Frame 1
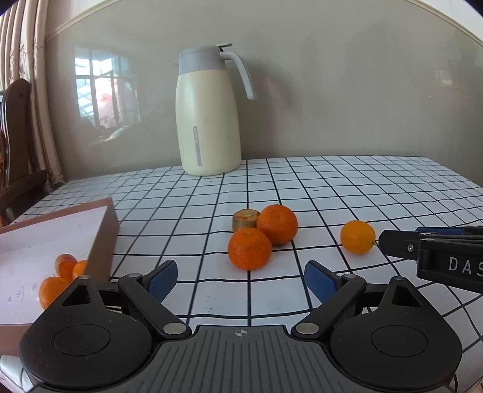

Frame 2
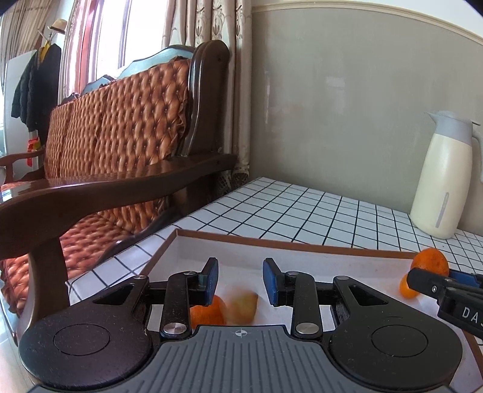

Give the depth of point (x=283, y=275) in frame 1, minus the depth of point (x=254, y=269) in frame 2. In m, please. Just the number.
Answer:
-0.077
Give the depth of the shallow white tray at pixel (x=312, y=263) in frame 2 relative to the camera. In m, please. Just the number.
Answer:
0.258
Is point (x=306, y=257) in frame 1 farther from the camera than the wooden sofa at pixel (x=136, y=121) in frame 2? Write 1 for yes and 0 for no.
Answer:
0
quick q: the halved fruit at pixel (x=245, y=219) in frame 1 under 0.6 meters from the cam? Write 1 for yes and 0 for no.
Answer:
1
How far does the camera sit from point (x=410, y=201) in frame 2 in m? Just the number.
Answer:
0.479
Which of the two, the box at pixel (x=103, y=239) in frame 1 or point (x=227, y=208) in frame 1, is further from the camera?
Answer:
point (x=227, y=208) in frame 1
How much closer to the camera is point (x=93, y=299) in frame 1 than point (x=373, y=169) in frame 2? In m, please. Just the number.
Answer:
0.446
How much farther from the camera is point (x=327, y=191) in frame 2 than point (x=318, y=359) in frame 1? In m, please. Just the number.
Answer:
0.554
